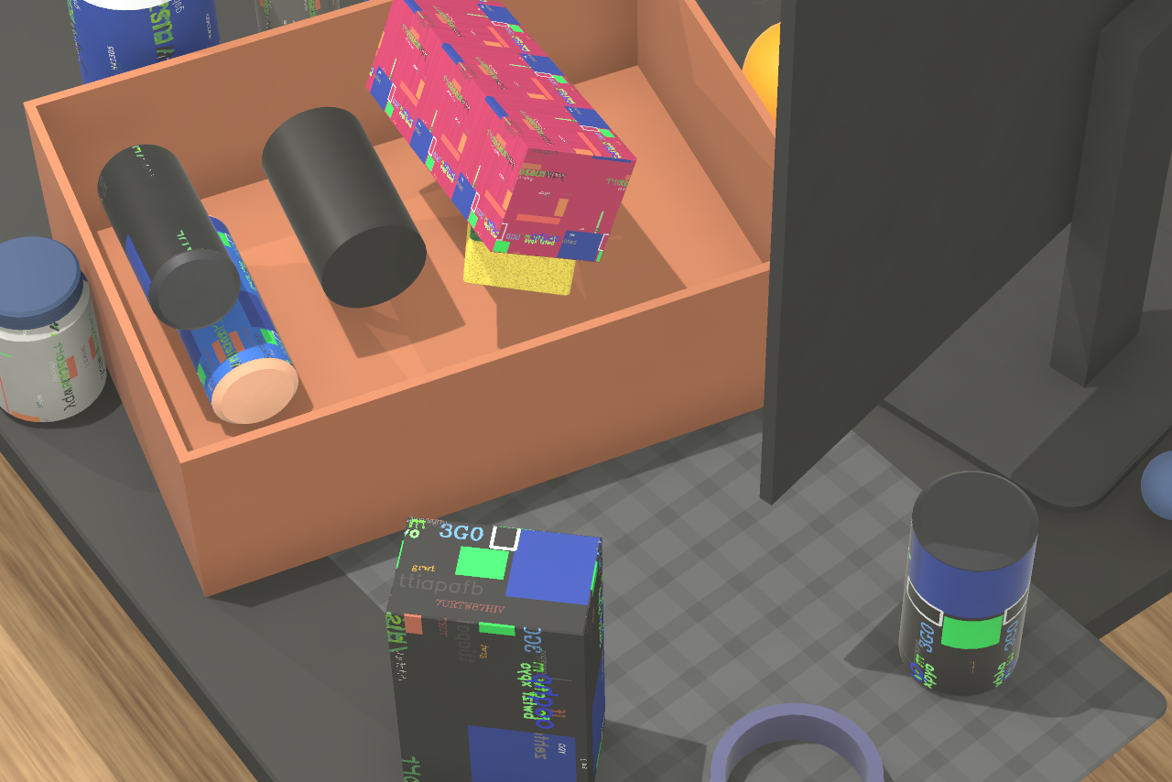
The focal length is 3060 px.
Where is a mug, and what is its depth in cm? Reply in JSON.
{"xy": [343, 207], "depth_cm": 177.8}
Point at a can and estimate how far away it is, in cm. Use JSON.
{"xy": [967, 582], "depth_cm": 159.0}
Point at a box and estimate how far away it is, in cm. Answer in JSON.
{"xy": [497, 653], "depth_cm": 152.6}
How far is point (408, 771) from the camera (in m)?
1.622
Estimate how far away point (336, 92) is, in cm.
190.2
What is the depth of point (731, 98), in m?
1.837
